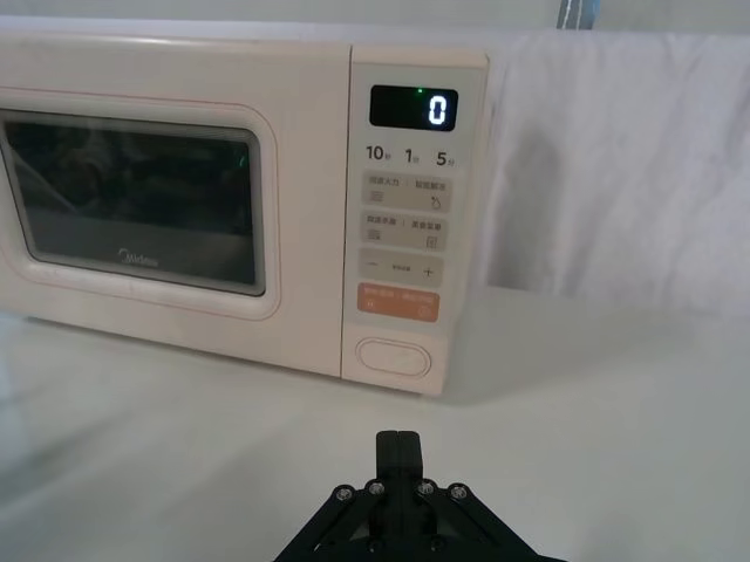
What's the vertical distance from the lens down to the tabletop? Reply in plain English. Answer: The camera is 0.239m above the tabletop.
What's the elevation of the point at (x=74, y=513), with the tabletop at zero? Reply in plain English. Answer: The point at (x=74, y=513) is 0.000m above the tabletop.
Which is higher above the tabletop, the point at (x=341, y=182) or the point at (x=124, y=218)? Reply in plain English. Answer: Of the point at (x=341, y=182) and the point at (x=124, y=218), the point at (x=341, y=182) is higher.
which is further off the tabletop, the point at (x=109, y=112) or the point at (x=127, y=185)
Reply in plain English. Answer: The one that's higher is the point at (x=109, y=112).
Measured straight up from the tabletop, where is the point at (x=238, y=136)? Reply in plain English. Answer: The point at (x=238, y=136) is 0.193m above the tabletop.
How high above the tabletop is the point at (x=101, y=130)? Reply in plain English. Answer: Measured up from the tabletop, the point at (x=101, y=130) is at 0.187m.
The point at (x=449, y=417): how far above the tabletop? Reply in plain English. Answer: Measured up from the tabletop, the point at (x=449, y=417) is at 0.000m.
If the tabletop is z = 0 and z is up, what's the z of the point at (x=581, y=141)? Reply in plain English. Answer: Measured up from the tabletop, the point at (x=581, y=141) is at 0.175m.
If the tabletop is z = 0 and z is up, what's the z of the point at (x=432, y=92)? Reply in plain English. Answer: Relative to the tabletop, the height of the point at (x=432, y=92) is 0.230m.
